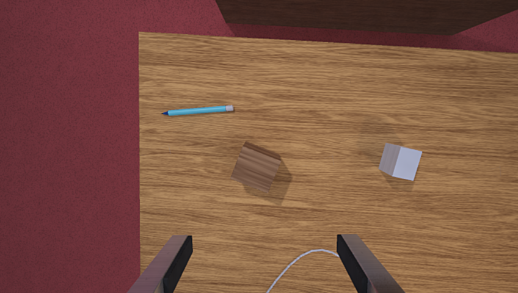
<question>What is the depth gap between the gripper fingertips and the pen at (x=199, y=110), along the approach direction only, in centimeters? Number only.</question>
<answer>30.6</answer>
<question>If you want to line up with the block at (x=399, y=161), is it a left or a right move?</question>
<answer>right</answer>
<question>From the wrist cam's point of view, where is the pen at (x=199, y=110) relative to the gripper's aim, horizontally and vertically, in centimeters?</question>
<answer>left: 10.8 / up: 6.9</answer>
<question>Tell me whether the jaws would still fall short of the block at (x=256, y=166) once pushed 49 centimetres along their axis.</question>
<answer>no</answer>
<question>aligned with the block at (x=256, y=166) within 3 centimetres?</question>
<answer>yes</answer>
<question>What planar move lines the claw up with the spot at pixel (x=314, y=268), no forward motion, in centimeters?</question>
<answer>right: 9.7 / down: 22.5</answer>
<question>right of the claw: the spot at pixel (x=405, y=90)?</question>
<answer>yes</answer>
